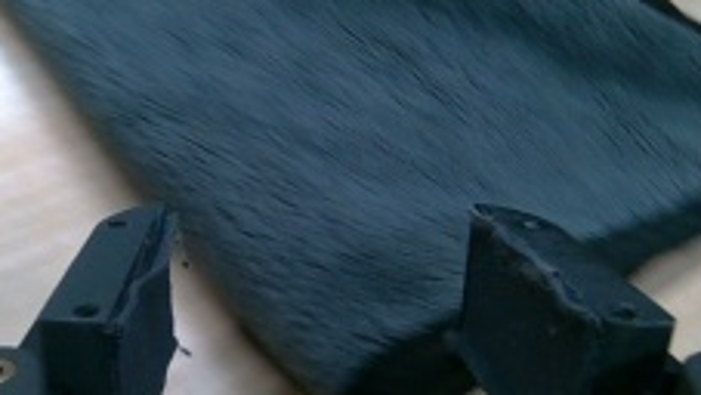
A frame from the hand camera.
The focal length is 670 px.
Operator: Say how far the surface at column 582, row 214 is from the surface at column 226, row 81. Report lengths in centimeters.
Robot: Straight line: 9.0 centimeters.
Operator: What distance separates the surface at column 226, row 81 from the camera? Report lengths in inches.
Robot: Roughly 6.3 inches from the viewpoint.
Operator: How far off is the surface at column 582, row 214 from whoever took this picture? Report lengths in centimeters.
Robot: The camera is 16.7 centimeters from the surface at column 582, row 214.
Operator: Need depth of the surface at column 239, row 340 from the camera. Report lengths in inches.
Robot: 4.9 inches from the camera.
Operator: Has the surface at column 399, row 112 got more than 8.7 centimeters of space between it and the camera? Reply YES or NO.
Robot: YES
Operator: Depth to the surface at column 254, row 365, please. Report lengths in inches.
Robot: 4.9 inches from the camera.
